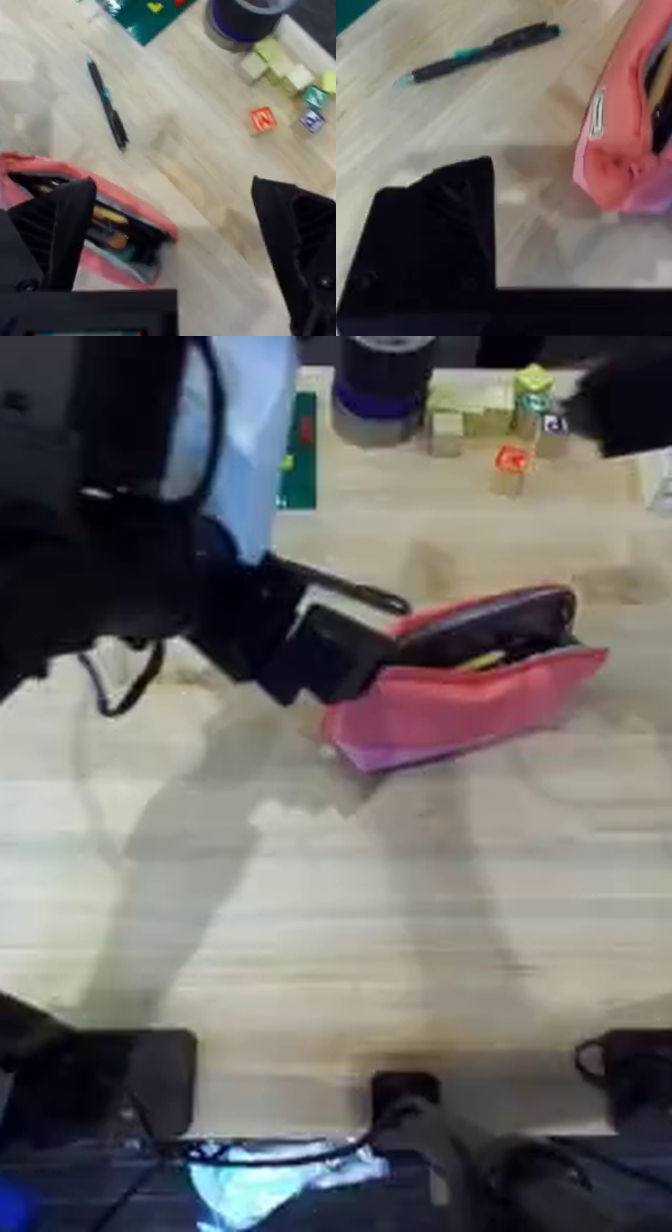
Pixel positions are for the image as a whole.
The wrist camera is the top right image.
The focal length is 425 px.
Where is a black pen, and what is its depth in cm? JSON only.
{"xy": [485, 50], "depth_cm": 35.4}
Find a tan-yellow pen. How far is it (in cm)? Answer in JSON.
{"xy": [671, 63], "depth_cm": 31.8}
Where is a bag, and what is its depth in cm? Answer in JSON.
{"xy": [624, 176], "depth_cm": 26.4}
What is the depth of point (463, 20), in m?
0.36
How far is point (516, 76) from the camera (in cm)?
35.7
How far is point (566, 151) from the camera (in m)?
0.35
